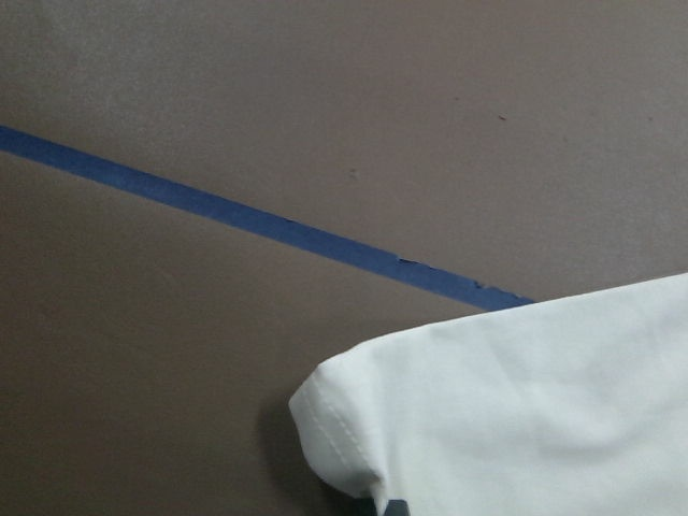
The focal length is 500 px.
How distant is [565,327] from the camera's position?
0.19 metres

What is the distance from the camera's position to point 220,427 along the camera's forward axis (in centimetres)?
16.9

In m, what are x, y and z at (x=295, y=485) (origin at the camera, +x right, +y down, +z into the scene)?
(-0.016, 0.074, 0.165)

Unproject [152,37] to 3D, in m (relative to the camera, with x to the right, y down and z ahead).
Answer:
(-0.084, -0.098, 0.218)

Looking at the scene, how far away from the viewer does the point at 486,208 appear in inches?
7.97

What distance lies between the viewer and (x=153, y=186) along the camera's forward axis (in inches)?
7.70

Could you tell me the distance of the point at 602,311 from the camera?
0.626 ft

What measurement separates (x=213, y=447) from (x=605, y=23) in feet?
0.83

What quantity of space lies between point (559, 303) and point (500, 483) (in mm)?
69

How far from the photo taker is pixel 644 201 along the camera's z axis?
0.21m

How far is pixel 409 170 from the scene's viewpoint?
20.5 cm

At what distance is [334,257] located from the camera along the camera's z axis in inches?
7.54

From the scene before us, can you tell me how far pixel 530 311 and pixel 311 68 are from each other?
0.448 ft

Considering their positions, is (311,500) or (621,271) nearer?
(311,500)

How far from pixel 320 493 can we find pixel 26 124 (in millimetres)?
182

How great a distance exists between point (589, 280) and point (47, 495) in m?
0.21

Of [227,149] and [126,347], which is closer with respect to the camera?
[126,347]

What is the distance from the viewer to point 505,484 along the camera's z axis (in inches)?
6.64

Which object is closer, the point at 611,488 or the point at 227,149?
the point at 611,488

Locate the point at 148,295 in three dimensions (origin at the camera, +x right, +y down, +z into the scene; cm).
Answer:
(-7.1, 1.2, 18.2)

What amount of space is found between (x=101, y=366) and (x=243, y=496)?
0.216ft
